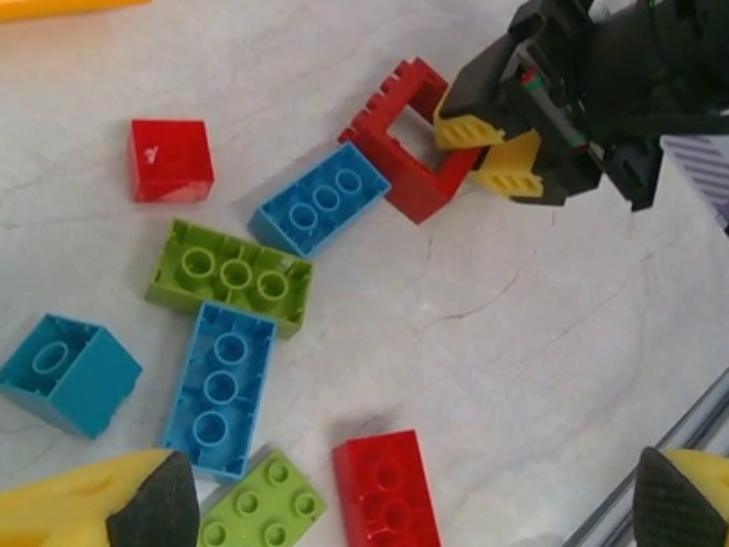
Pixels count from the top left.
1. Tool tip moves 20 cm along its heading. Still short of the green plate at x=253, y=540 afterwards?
No.
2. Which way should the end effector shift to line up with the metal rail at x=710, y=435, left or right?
Right.
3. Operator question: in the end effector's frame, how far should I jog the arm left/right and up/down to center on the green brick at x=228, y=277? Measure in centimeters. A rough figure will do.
8 cm to the left and 8 cm down.
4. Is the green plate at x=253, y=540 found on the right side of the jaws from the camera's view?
No.
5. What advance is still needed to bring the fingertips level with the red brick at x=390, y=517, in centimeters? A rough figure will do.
13 cm.
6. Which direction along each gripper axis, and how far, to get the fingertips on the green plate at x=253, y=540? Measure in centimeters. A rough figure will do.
6 cm to the left, 15 cm down and 12 cm forward.
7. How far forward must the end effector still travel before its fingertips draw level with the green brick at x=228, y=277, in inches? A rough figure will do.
8 in.
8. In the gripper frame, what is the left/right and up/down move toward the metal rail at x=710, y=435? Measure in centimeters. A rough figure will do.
17 cm to the right and 22 cm down.
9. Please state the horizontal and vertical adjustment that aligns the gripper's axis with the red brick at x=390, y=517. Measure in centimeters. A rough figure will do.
1 cm to the left and 16 cm down.
